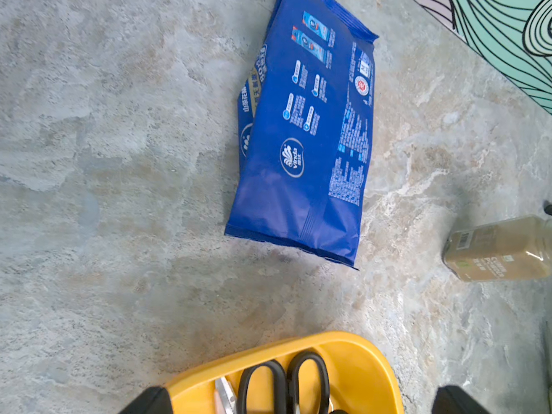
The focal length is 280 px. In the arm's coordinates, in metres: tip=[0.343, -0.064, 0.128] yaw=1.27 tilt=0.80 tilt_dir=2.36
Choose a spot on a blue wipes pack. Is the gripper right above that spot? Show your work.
Blue wipes pack: at (306, 92)
Spot straight below the gripper: (229, 351)
Offset right in the picture ≈ 0.040 m
Offset up in the picture ≈ 0.180 m
Picture right, in the arm's axes = (cos(yaw), sin(yaw)) = (cos(1.27), sin(1.27)) = (0.296, 0.955)
Picture up, in the arm's axes = (-sin(yaw), cos(yaw)) = (-0.955, 0.296)
Move = offset right × picture right + offset up × picture up = 0.040 × (0.296, 0.955) + 0.180 × (-0.955, 0.296) = (-0.160, 0.091) m
Target = tip + move = (0.343, -0.064) + (-0.160, 0.091) = (0.183, 0.027) m
Length of the move = √((-0.160)² + 0.091²) = 0.184 m
Lined up (within 0.02 m)? 0.184 ≥ 0.02, so no
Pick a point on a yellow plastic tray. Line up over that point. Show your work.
Yellow plastic tray: at (365, 391)
Spot straight below the gripper: (229, 351)
Offset right in the picture ≈ 0.087 m
Offset up in the picture ≈ -0.025 m
Picture right, in the arm's axes = (cos(yaw), sin(yaw)) = (cos(1.27), sin(1.27)) = (0.296, 0.955)
Picture up, in the arm's axes = (-sin(yaw), cos(yaw)) = (-0.955, 0.296)
Move = offset right × picture right + offset up × picture up = 0.087 × (0.296, 0.955) + (-0.025) × (-0.955, 0.296) = (0.050, 0.076) m
Target = tip + move = (0.343, -0.064) + (0.050, 0.076) = (0.393, 0.012) m
Length of the move = √(0.050² + 0.076²) = 0.091 m
Lined up to begin with (within 0.02 m)? 0.091 ≥ 0.02, so no
